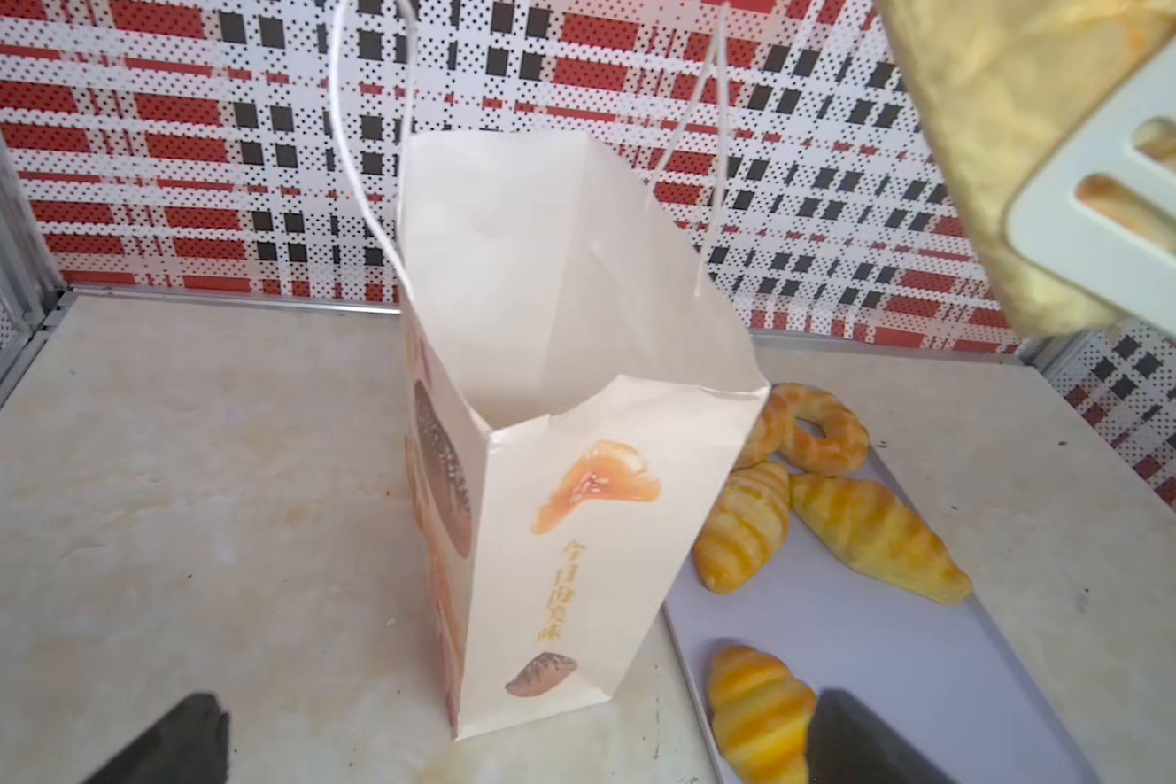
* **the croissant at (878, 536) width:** 64 millimetres
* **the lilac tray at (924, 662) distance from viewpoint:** 449 millimetres
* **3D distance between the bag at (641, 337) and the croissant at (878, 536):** 297 millimetres
